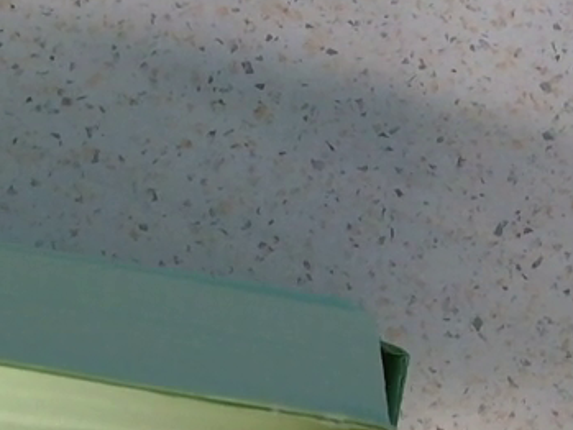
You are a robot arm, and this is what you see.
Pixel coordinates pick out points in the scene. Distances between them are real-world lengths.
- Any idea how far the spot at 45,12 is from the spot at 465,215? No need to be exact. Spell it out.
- Fifteen centimetres
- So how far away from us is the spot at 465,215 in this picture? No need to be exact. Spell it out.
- Twenty centimetres
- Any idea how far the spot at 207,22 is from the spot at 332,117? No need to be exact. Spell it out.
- Five centimetres
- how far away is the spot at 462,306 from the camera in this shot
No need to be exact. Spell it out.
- Twenty centimetres
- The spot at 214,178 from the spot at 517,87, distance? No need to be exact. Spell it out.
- Eleven centimetres
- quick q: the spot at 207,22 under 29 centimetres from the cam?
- Yes
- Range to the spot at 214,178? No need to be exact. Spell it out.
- Twenty-one centimetres
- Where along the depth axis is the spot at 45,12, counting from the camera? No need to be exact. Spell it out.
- Twenty-two centimetres
